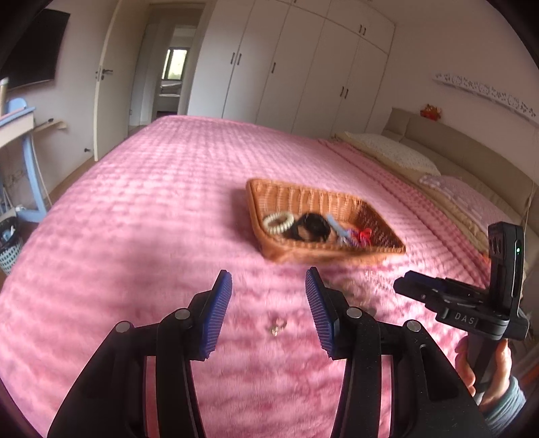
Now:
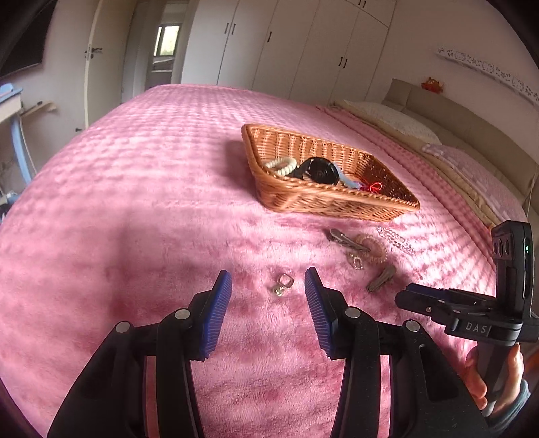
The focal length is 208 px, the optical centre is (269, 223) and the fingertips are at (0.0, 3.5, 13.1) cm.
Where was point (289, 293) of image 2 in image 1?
[282, 333]
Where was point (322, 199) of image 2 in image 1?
[313, 254]
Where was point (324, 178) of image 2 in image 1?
[317, 231]
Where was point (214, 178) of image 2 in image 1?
[222, 230]
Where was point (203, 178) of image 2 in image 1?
[212, 230]
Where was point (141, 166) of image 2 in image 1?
[157, 215]
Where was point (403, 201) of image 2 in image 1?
[388, 249]
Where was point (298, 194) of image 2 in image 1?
[293, 253]
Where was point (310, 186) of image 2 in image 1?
[303, 246]
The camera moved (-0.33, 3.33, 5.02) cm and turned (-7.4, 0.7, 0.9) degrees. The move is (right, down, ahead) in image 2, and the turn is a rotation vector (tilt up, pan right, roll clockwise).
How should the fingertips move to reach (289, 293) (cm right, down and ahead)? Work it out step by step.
Match in image 1: (282, 333)
Lens distortion: too large to triangulate
Depth by eye ≈ 17.3 cm
Right of the camera ≈ 1.7 cm
Down from the camera ≈ 6.1 cm
Offset = (right, down, depth) - fingertips = (1.7, 6.1, 17.3) - (0.0, 3.5, 13.1) = (1.7, 2.6, 4.2) cm
Would the fingertips close on that exact spot? no
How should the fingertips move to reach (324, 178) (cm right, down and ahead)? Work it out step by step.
Match in image 1: (317, 231)
Lens distortion: too large to triangulate
Depth by eye ≈ 29.1 cm
Right of the camera ≈ 8.1 cm
Down from the camera ≈ -6.5 cm
Offset = (right, down, depth) - fingertips = (8.1, -6.5, 29.1) - (0.0, 3.5, 13.1) = (8.1, -10.0, 16.0) cm
Would the fingertips close on that exact spot? no
